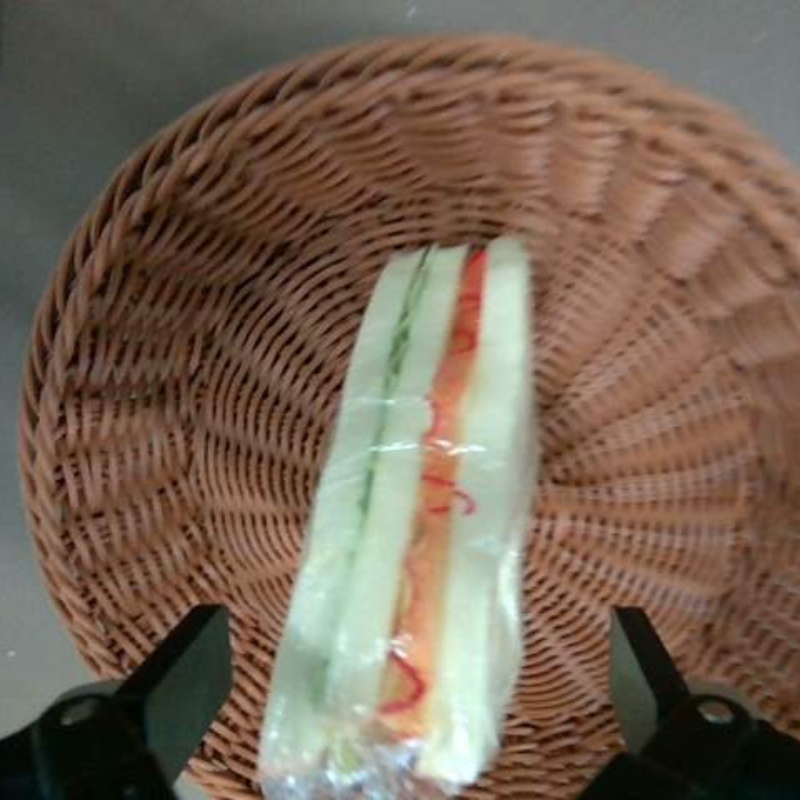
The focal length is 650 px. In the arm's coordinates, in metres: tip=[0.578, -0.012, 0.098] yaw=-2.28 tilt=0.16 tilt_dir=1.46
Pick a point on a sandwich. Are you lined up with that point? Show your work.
Sandwich: pixel (429, 550)
Spot straight below the gripper: (425, 615)
Error right in the image ≈ 0.002 m
Error up in the image ≈ 0.020 m
Image right, in the arm's axes = (cos(yaw), sin(yaw)) = (cos(-2.28), sin(-2.28)) = (-0.651, -0.759)
Image up, in the arm's axes = (-sin(yaw), cos(yaw)) = (0.759, -0.651)
Move = error right · image right + error up · image up = 0.002 · (-0.651, -0.759) + 0.020 · (0.759, -0.651) = (0.014, -0.015) m
Target = tip + move = (0.578, -0.012) + (0.014, -0.015) = (0.592, -0.027) m
Distance to move = √(0.014² + (-0.015)²) = 0.021 m
Lined up (within 0.02 m)? 0.021 ≥ 0.02, so no
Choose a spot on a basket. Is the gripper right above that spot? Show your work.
Basket: pixel (717, 434)
Spot straight below the gripper: (425, 615)
Error right in the image ≈ 0.088 m
Error up in the image ≈ 0.025 m
Image right, in the arm's axes = (cos(yaw), sin(yaw)) = (cos(-2.28), sin(-2.28)) = (-0.651, -0.759)
Image up, in the arm's axes = (-sin(yaw), cos(yaw)) = (0.759, -0.651)
Move = error right · image right + error up · image up = 0.088 · (-0.651, -0.759) + 0.025 · (0.759, -0.651) = (-0.038, -0.083) m
Target = tip + move = (0.578, -0.012) + (-0.038, -0.083) = (0.540, -0.095) m
Distance to move = √((-0.038)² + (-0.083)²) = 0.091 m
Lined up (within 0.02 m)? 0.091 ≥ 0.02, so no
